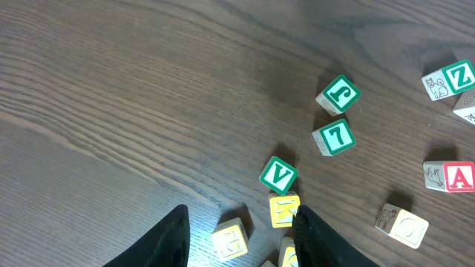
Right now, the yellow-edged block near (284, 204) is 16.1 cm from the gripper tips.
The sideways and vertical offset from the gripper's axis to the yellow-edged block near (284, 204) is 4.7 cm right and 10.0 cm down.
